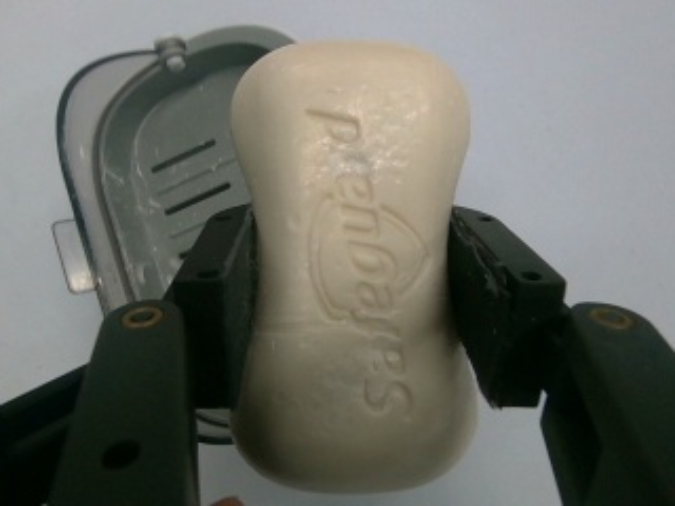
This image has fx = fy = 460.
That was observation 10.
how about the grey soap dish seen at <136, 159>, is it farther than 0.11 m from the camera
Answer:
Yes
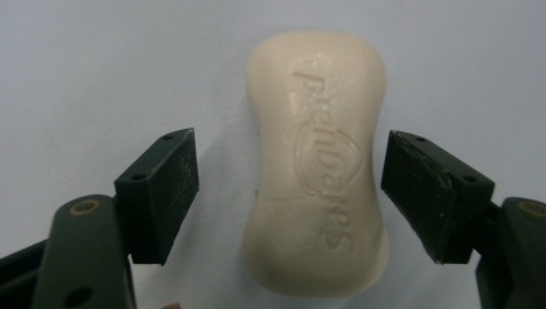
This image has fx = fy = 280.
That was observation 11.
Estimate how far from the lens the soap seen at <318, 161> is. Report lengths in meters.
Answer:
It's about 0.087 m away.
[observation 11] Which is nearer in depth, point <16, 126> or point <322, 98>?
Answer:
Point <322, 98> is closer to the camera.
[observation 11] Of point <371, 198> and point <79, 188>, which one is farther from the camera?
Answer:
The more distant is point <79, 188>.
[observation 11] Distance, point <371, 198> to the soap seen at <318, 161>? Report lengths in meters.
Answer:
About 0.022 m apart.
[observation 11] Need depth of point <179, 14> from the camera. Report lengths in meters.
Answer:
Roughly 0.120 m.
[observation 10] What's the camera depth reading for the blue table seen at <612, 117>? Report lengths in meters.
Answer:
Approximately 0.207 m.
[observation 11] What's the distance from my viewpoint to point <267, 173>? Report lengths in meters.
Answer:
Somewhere near 0.093 m.
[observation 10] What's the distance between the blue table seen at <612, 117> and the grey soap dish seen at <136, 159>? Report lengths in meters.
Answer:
Close to 0.201 m.
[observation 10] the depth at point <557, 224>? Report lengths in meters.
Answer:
It's about 0.196 m away.
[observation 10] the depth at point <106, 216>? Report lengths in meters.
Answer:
Its depth is about 0.142 m.
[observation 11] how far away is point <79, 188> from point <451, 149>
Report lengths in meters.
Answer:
Best guess: 0.159 m.
